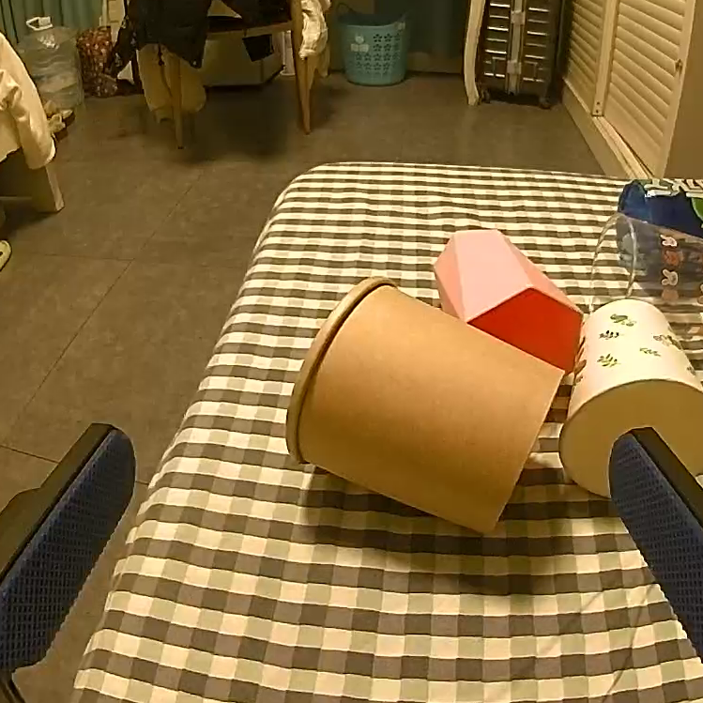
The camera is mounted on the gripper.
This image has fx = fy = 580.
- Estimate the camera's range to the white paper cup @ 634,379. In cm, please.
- 21 centimeters.
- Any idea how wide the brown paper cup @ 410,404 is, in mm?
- 86 millimeters.
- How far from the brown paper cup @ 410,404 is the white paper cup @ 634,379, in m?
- 0.09 meters.
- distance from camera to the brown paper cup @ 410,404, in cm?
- 20 centimeters.
